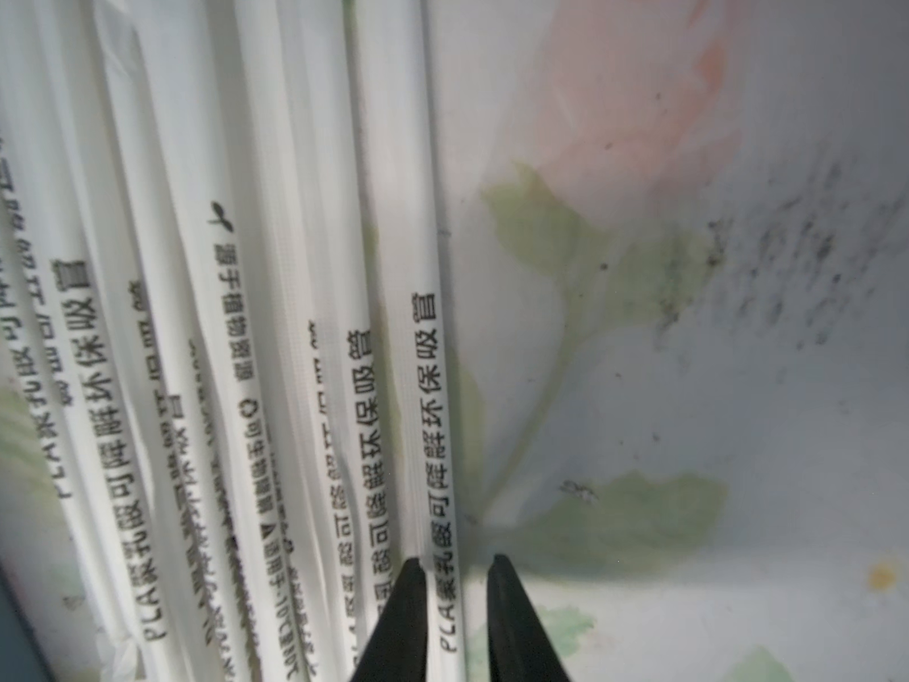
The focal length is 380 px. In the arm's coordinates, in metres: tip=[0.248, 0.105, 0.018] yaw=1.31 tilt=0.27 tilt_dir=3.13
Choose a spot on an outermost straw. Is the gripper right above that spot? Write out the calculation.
Outermost straw: at (431, 365)
Where the gripper would land: (446, 552)
Error right in the picture ≈ -0.004 m
Error up in the picture ≈ 0.047 m
Picture right, in the arm's axes = (cos(yaw), sin(yaw)) = (cos(1.31), sin(1.31)) = (0.258, 0.966)
Picture up, in the arm's axes = (-sin(yaw), cos(yaw)) = (-0.966, 0.258)
Move = error right · picture right + error up · picture up = -0.004 · (0.258, 0.966) + 0.047 · (-0.966, 0.258) = (-0.046, 0.008) m
Goal = tip + move = (0.248, 0.105) + (-0.046, 0.008) = (0.202, 0.113) m
Distance to move = √((-0.046)² + 0.008²) = 0.047 m
Lined up (within 0.02 m)? 0.047 ≥ 0.02, so no
